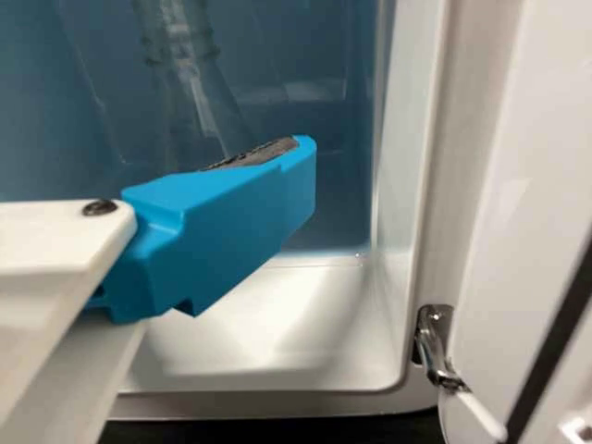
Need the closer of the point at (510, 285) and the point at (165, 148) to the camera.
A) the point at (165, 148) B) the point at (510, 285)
B) the point at (510, 285)
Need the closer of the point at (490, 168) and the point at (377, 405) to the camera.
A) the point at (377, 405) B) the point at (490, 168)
B) the point at (490, 168)
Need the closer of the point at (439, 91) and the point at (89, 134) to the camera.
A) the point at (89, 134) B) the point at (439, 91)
B) the point at (439, 91)
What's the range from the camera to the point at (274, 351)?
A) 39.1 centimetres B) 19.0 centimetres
B) 19.0 centimetres
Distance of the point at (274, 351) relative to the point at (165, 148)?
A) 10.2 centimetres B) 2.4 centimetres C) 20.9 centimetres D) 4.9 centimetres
C) 20.9 centimetres
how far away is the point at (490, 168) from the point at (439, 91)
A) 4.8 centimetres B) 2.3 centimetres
B) 2.3 centimetres
